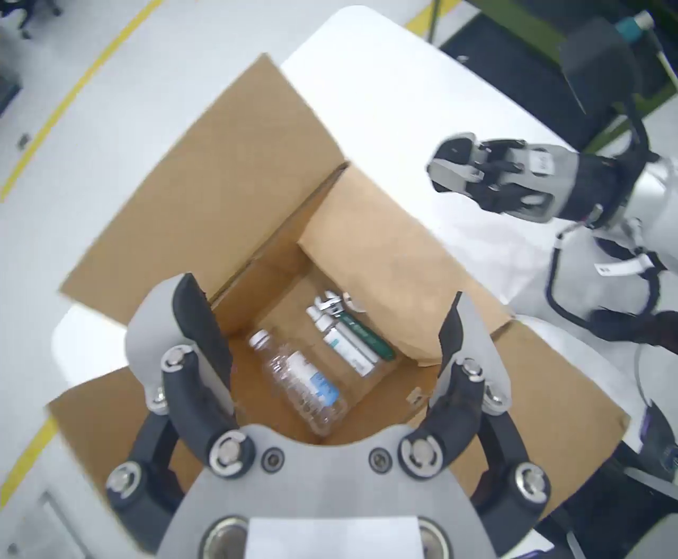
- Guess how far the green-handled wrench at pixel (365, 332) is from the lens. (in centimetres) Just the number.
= 37.6
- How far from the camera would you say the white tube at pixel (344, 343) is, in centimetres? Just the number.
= 38.3
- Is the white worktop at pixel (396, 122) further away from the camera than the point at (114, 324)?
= nope
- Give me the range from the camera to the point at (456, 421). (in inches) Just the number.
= 2.7
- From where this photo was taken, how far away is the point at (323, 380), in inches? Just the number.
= 15.0
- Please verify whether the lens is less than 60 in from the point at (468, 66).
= yep
